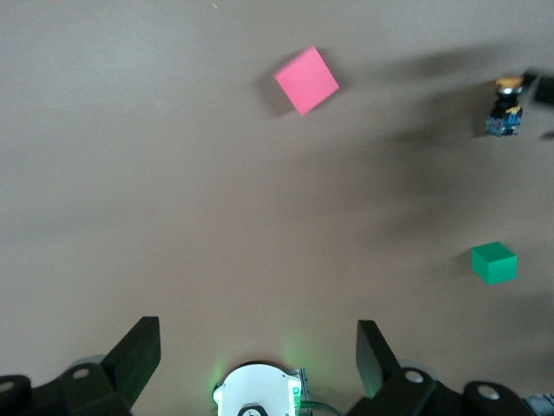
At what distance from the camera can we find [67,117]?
0.470m

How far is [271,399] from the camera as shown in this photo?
0.643 meters

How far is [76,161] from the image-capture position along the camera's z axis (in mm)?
496

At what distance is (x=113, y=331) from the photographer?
63.0cm

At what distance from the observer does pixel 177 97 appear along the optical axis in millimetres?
470

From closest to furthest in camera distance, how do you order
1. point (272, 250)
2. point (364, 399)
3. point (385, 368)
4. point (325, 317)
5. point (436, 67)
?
point (364, 399) < point (385, 368) < point (436, 67) < point (272, 250) < point (325, 317)

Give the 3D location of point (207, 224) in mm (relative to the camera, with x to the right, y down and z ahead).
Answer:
(-119, 20, 552)

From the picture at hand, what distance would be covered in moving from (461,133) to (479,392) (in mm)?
511

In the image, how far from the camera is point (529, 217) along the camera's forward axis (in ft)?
1.932

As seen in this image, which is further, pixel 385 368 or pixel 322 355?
pixel 322 355

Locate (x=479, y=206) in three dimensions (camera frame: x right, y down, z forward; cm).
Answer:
(34.5, -0.9, 57.3)

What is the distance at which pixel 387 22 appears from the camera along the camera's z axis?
17.65 inches

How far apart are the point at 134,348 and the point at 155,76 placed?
1.390 ft

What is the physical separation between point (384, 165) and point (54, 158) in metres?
0.502

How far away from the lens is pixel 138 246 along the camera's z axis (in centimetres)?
56.0

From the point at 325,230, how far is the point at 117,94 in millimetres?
377

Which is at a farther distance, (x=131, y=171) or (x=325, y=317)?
(x=325, y=317)
